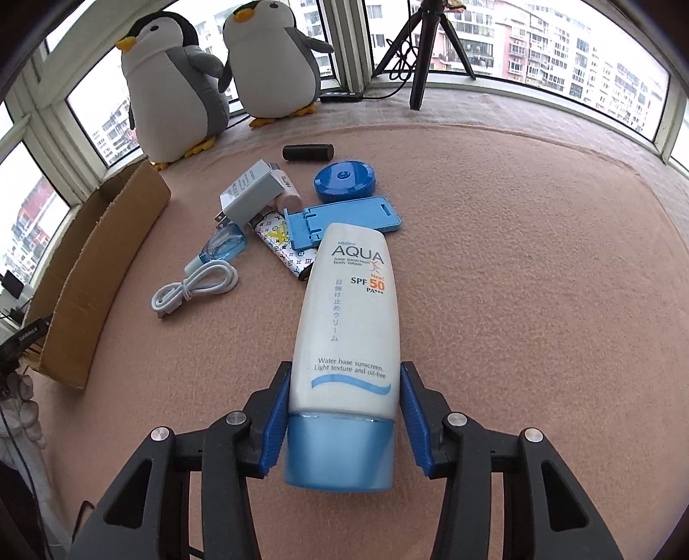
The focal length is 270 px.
The surface at column 237, row 338 has a depth from the camera of 0.157 metres.
Of the surface at column 415, row 425 and the white sunscreen tube near column 344, row 340, the one in front from the camera's view is the surface at column 415, row 425.
Between the surface at column 293, row 477 and the peach carpet near column 538, row 280, the one closer to the camera is the surface at column 293, row 477.
Of the surface at column 572, row 320 and the surface at column 563, row 216, the one nearer the lens is the surface at column 572, row 320.
